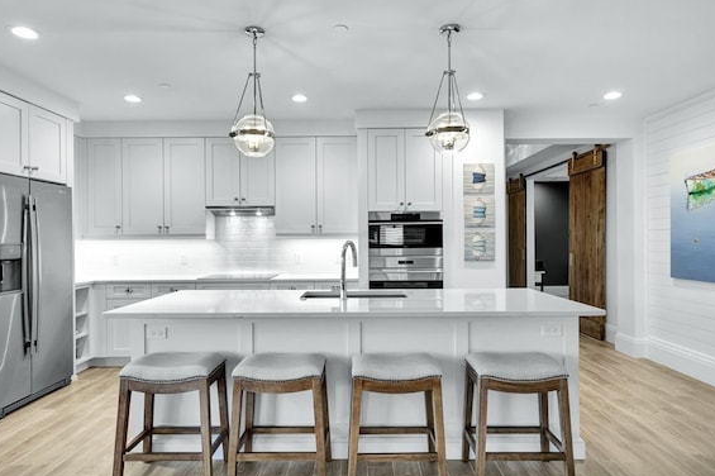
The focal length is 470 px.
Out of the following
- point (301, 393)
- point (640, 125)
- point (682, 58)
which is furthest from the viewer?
point (640, 125)

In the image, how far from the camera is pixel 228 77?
3.84m

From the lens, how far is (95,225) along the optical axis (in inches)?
206

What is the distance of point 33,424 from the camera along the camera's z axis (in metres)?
3.31

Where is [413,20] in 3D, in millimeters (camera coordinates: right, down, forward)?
(335, -1303, 2860)

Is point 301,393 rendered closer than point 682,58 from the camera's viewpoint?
Yes

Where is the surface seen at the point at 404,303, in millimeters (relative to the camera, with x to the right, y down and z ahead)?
(274, 383, 2762)

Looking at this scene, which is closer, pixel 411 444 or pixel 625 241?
pixel 411 444

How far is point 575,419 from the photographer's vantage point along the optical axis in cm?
272

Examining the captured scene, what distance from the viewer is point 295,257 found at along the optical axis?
5633 mm

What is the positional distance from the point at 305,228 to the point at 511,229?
4.46m

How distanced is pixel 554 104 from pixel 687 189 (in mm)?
1441

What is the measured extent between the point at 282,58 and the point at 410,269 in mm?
2343

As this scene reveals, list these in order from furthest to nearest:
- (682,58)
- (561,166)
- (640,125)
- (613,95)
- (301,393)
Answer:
(561,166)
(640,125)
(613,95)
(682,58)
(301,393)

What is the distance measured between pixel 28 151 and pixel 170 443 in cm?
270

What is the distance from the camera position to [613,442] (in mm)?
2938

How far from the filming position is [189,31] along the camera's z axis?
2979 millimetres

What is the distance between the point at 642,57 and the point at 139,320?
12.6 feet

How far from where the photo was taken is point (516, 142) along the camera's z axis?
5.08 m

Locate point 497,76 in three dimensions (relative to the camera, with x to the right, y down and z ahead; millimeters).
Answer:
(1130, -1296, 3820)

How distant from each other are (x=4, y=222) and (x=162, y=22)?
1955 mm

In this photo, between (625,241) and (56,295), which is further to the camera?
(625,241)

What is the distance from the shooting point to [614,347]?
551 centimetres
